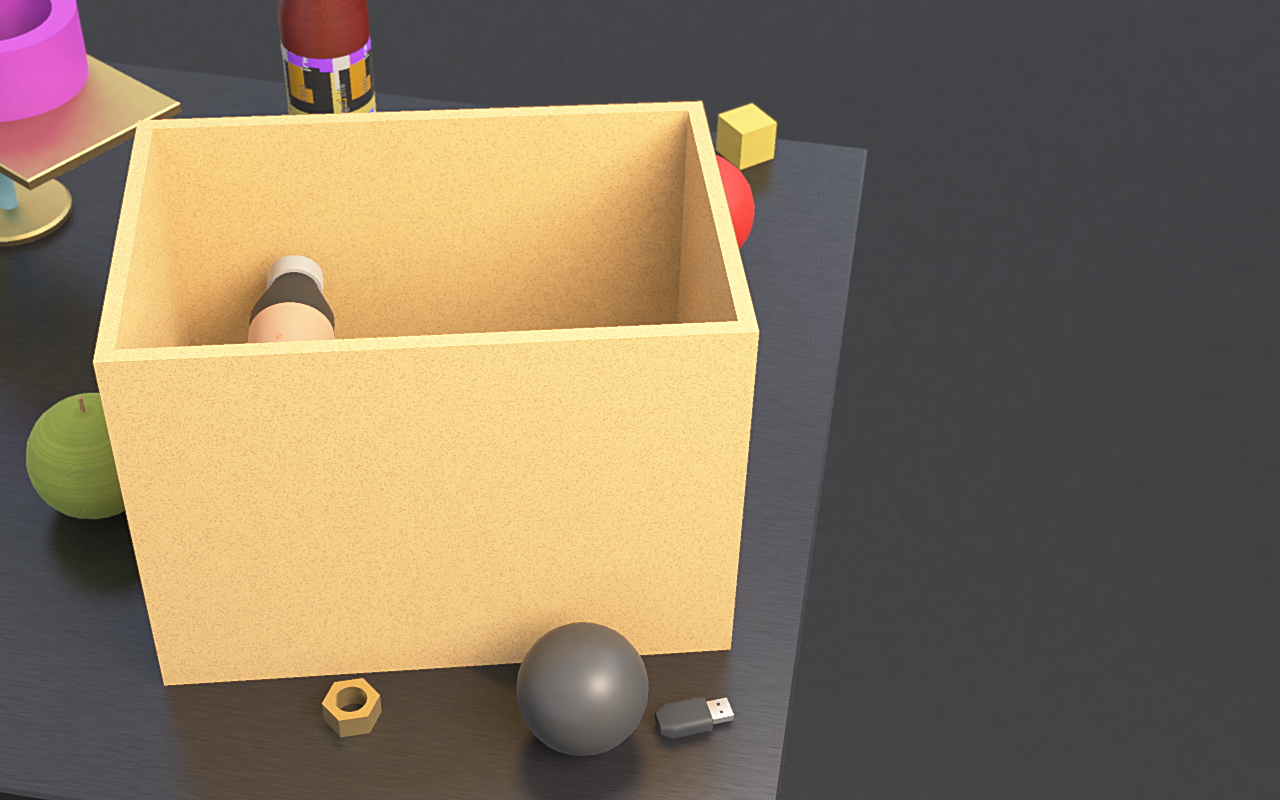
Q: The nut at (351, 696) from the ball at (582, 688), distance? A rough figure will do.
A: 136 mm
Q: Estimate depth: the plug at (692, 716). A rough figure will do.
A: 936 mm
Q: Check whether the block at (746, 136) lies at a greater depth than the ball at (582, 688). Reply YES or NO.
A: YES
Q: In this picture, how far from the camera is the nut at (351, 696)? A rough figure will do.
A: 945 mm
Q: Point (942, 239) and point (9, 79): which is further from the camera?
A: point (942, 239)
Q: How far is point (574, 314) from me, looking through this camera? A rough figure will do.
A: 1066 mm
Q: How much distance lies between the block at (746, 136) and the plug at (692, 716), point to point? A rough figure will do.
A: 523 mm
